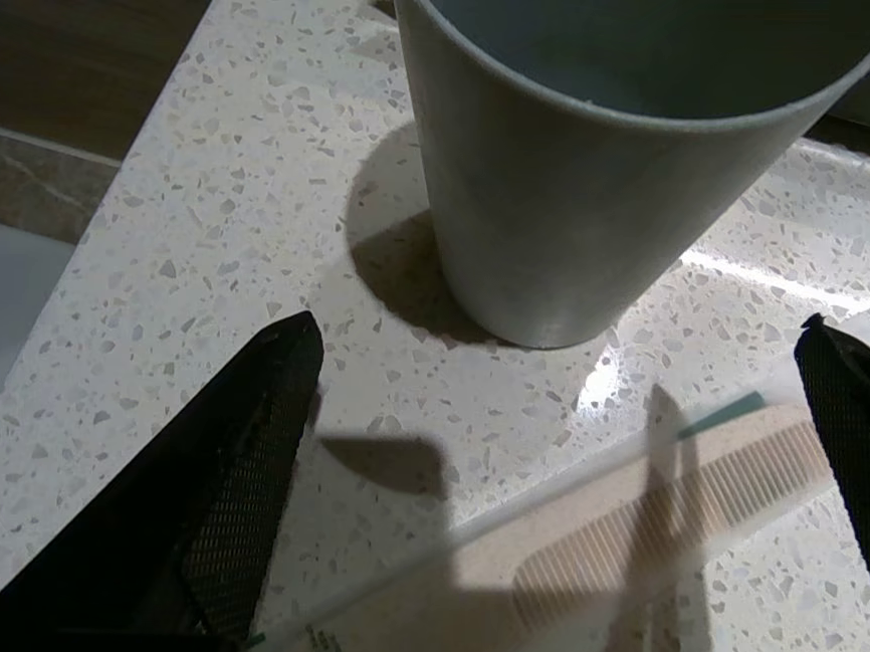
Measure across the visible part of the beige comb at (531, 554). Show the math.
True size ≈ 2.9 cm
Opposite edges: (514, 517), (564, 621)
Size in the image = sqrt((564 - 514)^2 + (621 - 517)^2) = 115 px
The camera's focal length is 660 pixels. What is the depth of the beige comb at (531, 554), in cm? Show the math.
Depth = focal length * true size / size in the image = 660 * 2.9 / 115 = 16.6 cm
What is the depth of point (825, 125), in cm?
22.1
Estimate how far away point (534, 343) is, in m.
0.182
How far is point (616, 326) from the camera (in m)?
0.193
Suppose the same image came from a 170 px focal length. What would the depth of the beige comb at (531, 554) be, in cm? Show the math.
Depth = focal length * true size / size in the image = 170 * 2.9 / 115 = 4.3 cm
